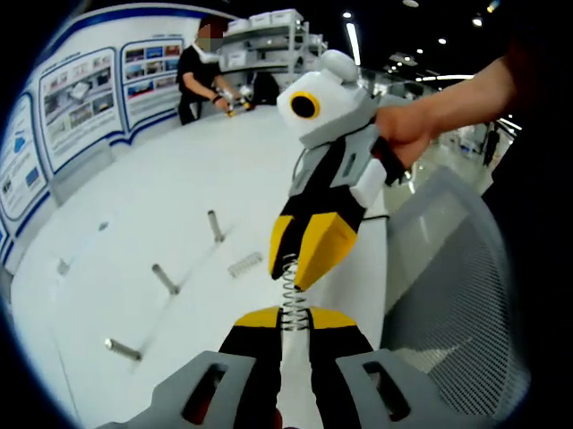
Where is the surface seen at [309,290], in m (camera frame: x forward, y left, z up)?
(0.235, -0.026, -0.094)

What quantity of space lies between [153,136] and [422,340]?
8.816 ft

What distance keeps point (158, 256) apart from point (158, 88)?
2.437 meters

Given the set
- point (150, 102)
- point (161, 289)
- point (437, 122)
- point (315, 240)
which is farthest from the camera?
point (150, 102)

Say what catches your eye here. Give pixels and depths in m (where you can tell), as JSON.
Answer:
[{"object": "mesh chair", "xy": [457, 295]}, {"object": "white table", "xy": [179, 179], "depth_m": 0.455}, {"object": "held spring", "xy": [290, 290]}]

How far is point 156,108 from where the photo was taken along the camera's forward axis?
158.3cm

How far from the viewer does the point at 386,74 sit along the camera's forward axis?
3849 millimetres

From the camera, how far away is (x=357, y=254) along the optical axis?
28.1 cm

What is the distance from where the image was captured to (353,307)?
0.215 metres

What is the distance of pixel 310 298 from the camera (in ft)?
0.745

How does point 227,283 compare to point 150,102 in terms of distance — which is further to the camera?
point 150,102

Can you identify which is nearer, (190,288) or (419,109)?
(419,109)

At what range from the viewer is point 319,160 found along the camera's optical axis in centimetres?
16.4

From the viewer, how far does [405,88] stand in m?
3.811

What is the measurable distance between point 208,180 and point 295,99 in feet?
1.220

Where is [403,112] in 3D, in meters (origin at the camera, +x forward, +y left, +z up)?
(0.150, -0.119, 0.112)

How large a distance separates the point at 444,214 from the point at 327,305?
0.225 metres

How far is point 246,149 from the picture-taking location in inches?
23.93
